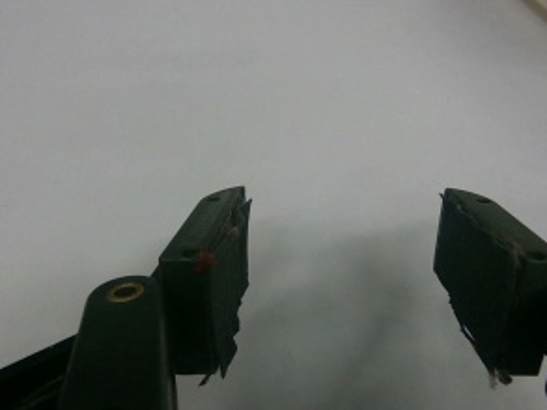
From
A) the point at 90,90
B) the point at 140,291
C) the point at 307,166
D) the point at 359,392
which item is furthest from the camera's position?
the point at 90,90

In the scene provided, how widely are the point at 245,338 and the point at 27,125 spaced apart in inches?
5.27

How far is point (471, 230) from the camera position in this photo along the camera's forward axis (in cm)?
8.3

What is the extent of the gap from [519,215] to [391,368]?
0.250 feet

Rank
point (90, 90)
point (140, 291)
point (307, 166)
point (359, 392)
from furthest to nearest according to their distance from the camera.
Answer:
point (90, 90) → point (307, 166) → point (359, 392) → point (140, 291)

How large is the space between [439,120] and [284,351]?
121 millimetres

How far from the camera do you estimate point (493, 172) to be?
153mm

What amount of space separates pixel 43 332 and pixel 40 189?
2.26 inches

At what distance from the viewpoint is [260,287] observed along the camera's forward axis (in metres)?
0.133

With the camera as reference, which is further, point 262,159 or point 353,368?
point 262,159

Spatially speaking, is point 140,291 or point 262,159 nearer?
point 140,291

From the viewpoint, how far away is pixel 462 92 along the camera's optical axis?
0.185 m

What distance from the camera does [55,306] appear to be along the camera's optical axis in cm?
13.1

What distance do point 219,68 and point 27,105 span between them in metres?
0.087

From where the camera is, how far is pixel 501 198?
14.6 cm

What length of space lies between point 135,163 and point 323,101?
0.086 meters

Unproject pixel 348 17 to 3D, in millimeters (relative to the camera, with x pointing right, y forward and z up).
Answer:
(43, 226, 106)

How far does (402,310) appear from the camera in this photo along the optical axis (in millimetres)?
126

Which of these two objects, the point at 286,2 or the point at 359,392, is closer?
the point at 359,392

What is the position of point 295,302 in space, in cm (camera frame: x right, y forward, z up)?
(0.8, 12.9, -3.1)

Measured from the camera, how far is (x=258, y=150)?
0.542ft

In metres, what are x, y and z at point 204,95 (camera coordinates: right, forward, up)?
(-0.031, 0.187, 0.050)

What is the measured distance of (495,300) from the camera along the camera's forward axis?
0.245ft
